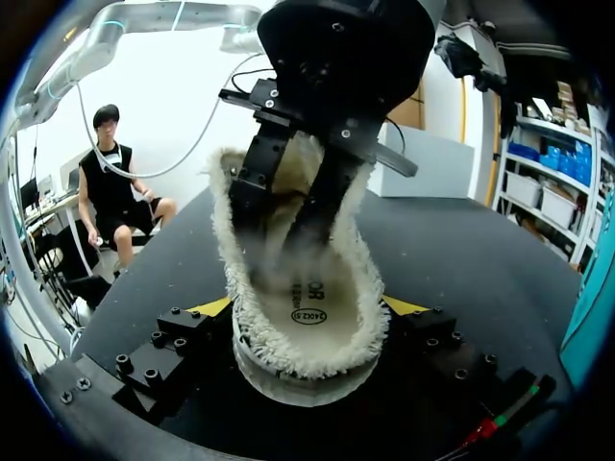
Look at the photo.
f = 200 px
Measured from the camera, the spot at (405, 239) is 8.6 inches away.
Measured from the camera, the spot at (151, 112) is 44.6 inches away.
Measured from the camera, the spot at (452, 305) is 4.7 inches away.
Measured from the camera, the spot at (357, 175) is 4.5 inches away.
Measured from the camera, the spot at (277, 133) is 4.5 inches away.
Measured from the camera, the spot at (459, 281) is 5.6 inches away.
